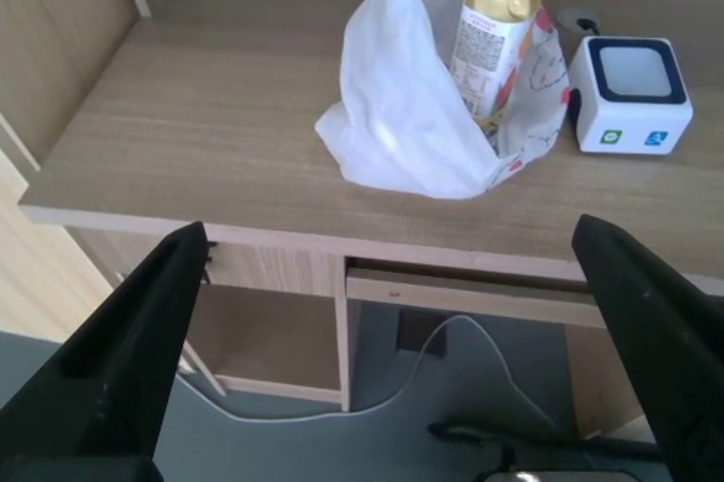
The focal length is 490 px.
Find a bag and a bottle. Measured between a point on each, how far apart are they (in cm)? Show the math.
Bag: pixel (407, 142), depth ≈ 40.8 cm
Bottle: pixel (511, 8), depth ≈ 40.8 cm
Gap in the image plane ≈ 14.4 cm
Depth gap = 40.8 - 40.8 = 0.0 cm
Total distance = sqrt(gap in the image plane^2 + depth gap^2) = sqrt(14.4^2 + 0.0^2) = 14.4 cm
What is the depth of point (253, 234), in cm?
44.3
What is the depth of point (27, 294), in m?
0.826
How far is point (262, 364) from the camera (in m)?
0.970
